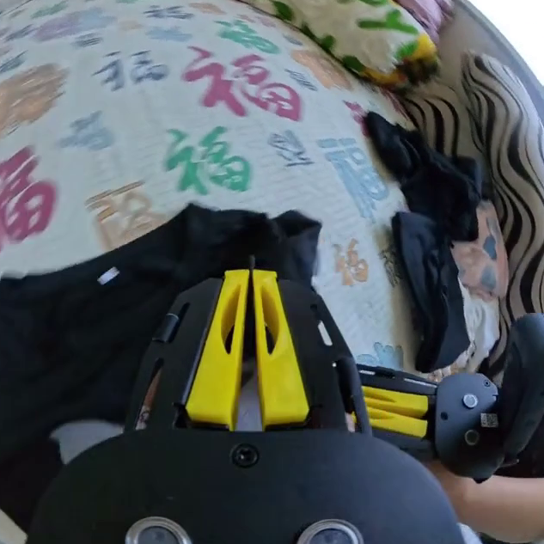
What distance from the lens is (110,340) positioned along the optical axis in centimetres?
20.0

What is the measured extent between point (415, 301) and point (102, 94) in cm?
61.9

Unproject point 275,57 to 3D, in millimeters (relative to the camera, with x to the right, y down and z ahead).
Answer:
(20, -513, 443)

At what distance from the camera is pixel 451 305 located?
43.8 cm

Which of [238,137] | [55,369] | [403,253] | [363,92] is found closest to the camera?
[55,369]

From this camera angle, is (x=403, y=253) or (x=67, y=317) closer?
(x=67, y=317)

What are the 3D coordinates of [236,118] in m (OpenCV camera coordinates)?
(-0.052, -0.241, 0.332)

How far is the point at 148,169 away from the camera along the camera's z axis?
10.11 inches

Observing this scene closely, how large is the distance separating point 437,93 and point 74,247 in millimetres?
1146

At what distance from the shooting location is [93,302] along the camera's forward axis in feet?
0.654

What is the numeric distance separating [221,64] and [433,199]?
54.3 centimetres

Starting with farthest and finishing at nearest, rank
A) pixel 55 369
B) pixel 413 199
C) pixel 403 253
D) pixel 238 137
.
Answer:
pixel 413 199 > pixel 403 253 > pixel 238 137 > pixel 55 369

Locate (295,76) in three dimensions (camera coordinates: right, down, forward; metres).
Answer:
(0.062, -0.447, 0.446)

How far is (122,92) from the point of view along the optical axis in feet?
0.852

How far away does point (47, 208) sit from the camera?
0.195m

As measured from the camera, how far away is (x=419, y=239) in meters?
0.426

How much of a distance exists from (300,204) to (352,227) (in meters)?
0.106

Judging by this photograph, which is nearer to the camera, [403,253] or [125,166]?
[125,166]

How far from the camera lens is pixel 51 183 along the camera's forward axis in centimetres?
20.0

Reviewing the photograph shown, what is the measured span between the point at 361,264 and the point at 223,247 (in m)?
0.234

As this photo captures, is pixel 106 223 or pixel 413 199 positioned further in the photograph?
pixel 413 199

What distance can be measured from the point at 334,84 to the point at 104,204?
631 millimetres

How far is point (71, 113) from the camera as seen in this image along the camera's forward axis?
0.721ft
